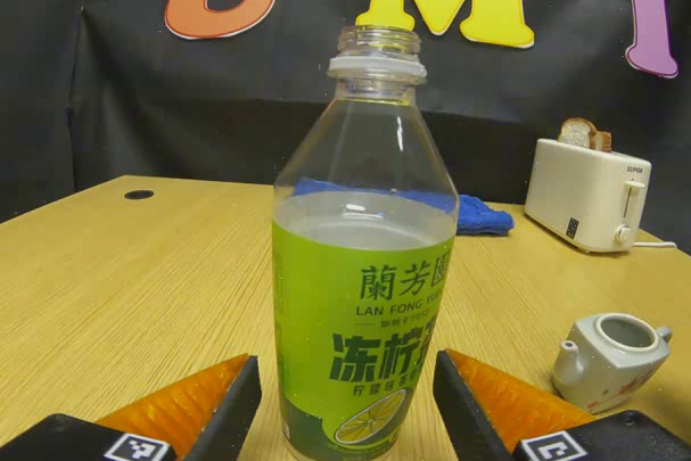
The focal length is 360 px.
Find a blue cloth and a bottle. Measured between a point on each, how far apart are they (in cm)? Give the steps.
Blue cloth: pixel (479, 220), depth ≈ 47.8 cm
Bottle: pixel (363, 231), depth ≈ 9.6 cm
Difference across the image ≈ 17.9 cm
Depth difference = 47.8 − 9.6 = 38.2 cm
Total distance = √(difference across the image² + depth difference²) = √(17.9² + 38.2²) = 42.2 cm
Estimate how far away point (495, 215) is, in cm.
48.2
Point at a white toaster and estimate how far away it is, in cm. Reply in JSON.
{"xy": [586, 182], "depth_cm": 40.9}
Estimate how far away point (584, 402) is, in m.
0.149
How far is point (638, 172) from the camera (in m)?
0.369
